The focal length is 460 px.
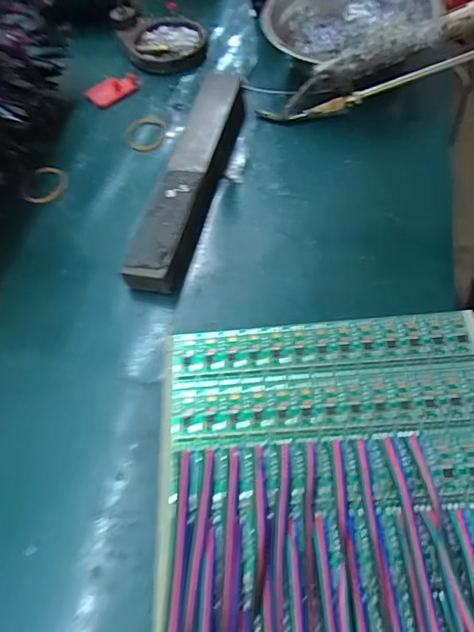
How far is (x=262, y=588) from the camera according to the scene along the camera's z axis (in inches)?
7.74

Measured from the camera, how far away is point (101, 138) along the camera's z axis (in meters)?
0.362

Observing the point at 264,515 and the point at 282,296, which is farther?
the point at 282,296

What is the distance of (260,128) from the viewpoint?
1.128ft

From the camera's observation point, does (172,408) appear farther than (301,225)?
No

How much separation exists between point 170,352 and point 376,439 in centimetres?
11.5

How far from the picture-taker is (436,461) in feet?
0.698

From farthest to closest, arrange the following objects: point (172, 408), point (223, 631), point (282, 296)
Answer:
point (282, 296) > point (172, 408) > point (223, 631)

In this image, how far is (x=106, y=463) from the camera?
0.229 metres

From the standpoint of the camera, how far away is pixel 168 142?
34.3cm

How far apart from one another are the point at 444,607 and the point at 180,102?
368 millimetres

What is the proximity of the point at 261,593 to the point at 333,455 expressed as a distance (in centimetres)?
6.6

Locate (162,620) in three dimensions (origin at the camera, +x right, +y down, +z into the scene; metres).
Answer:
(-0.031, 0.126, 0.193)

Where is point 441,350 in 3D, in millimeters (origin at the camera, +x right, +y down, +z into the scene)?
(106, 18, 237)

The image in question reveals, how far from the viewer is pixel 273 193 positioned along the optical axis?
0.307m

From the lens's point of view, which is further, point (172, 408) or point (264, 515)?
point (172, 408)

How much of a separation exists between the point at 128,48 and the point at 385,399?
383mm

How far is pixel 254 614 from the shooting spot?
192mm

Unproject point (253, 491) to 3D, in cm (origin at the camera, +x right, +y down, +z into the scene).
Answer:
(0.7, 8.2, 21.5)

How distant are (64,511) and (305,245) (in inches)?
7.73

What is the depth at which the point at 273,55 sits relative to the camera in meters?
0.350

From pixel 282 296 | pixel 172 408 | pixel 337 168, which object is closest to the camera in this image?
pixel 172 408

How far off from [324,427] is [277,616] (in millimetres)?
81
